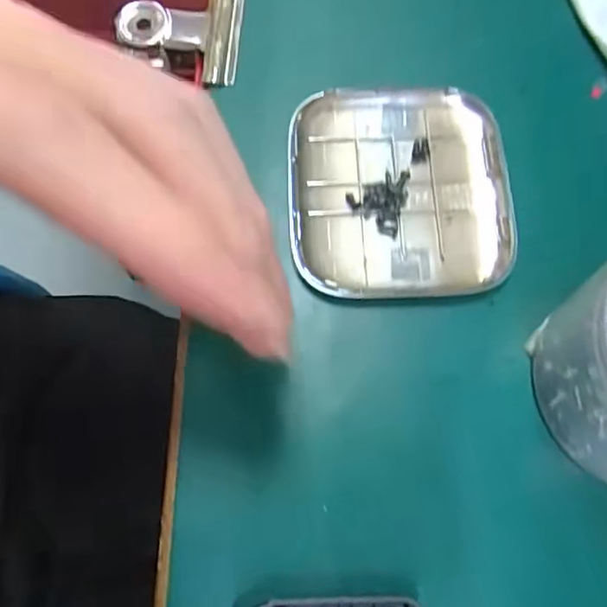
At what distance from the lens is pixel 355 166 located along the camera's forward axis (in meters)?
0.189

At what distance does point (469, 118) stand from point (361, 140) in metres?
0.037

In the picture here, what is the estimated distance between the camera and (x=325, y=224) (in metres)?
0.182

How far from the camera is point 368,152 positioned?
0.190 metres

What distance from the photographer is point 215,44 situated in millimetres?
203

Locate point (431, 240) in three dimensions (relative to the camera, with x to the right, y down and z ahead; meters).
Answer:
(0.041, -0.020, 0.182)

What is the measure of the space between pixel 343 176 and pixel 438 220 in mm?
34

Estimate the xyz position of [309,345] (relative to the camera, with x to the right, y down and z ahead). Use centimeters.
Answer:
(0.2, 1.3, 17.3)

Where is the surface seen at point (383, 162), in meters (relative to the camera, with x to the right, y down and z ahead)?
(0.026, -0.046, 0.189)

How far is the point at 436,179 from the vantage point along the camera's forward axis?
18.9 centimetres

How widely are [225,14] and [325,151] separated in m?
0.067

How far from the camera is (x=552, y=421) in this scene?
0.162 metres

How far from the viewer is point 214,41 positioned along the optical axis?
20.3 centimetres

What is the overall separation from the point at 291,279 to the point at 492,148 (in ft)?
0.267

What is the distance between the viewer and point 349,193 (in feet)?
0.611

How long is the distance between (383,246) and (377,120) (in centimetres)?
4.4

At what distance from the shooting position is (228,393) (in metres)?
0.170
